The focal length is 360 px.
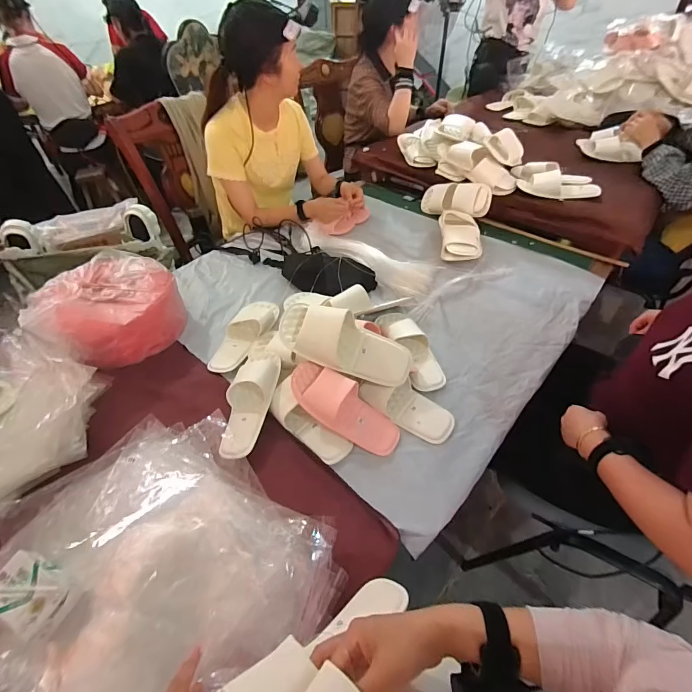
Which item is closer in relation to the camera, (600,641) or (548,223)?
(600,641)

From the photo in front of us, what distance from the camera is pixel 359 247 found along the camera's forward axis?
3.354ft

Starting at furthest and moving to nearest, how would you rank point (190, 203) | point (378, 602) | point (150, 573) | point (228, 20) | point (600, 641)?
1. point (190, 203)
2. point (228, 20)
3. point (150, 573)
4. point (378, 602)
5. point (600, 641)

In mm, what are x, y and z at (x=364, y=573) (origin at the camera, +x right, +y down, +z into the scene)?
(27, 340, 540)

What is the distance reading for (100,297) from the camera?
31.06 inches

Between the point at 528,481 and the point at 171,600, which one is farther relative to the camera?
the point at 528,481

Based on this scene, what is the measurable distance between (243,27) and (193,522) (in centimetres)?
110.7

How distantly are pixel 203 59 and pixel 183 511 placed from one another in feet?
7.058

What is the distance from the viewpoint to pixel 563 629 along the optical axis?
336 millimetres

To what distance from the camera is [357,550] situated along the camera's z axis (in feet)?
1.809

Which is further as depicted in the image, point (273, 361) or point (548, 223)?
point (548, 223)

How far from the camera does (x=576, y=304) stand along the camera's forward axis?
2.879ft

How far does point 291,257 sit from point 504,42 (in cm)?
169.4

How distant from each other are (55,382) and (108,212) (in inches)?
35.87

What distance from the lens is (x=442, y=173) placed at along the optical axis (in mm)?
1164

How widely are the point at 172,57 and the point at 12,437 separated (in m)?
1.873

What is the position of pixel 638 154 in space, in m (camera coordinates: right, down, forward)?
(0.906, -0.594, 1.124)

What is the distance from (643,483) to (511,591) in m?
0.678

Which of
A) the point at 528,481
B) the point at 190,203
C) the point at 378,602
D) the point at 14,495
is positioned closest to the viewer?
the point at 378,602

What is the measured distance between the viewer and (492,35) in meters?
1.749

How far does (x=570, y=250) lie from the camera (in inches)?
40.35

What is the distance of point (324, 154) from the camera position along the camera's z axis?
6.071ft

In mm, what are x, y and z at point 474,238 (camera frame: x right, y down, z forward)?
(361, -302, 1020)
